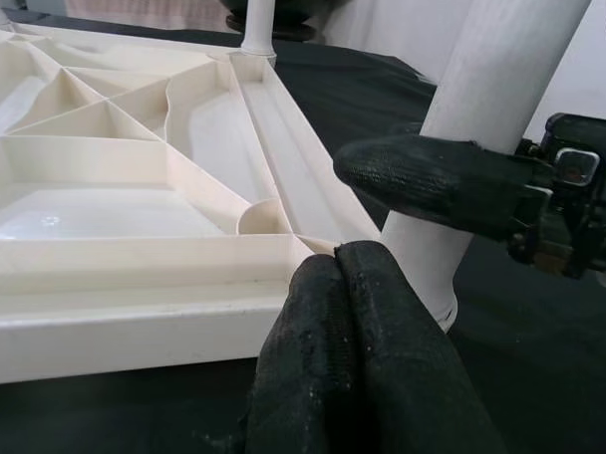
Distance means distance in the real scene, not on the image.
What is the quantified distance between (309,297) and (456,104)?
0.10 metres

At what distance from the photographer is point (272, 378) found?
0.06 m

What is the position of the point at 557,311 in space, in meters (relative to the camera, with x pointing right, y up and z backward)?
(0.158, -0.052, -0.248)

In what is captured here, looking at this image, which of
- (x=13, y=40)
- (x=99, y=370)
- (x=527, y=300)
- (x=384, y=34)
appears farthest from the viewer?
(x=384, y=34)

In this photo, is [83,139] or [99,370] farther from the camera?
[83,139]

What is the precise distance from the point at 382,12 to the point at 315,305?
3.169 feet

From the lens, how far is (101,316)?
5.98 inches

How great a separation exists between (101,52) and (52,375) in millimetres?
439

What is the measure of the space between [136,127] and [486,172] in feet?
0.86

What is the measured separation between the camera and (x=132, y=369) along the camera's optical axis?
168mm

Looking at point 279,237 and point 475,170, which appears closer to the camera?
point 475,170

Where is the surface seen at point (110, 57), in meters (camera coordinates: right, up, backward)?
(-0.226, 0.200, -0.482)

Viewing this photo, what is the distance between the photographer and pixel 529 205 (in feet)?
0.42

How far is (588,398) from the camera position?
19.9cm

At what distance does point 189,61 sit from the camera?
1.620 feet

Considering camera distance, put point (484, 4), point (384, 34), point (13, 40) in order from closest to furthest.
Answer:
point (484, 4), point (13, 40), point (384, 34)

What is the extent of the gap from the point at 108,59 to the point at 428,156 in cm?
46.9

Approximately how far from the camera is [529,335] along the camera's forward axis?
228 millimetres

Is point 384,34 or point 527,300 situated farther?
point 384,34

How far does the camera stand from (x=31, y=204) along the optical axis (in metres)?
0.26

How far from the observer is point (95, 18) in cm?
117.7

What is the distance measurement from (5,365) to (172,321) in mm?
61

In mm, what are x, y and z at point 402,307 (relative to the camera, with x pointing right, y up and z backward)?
(17, -13, -67)
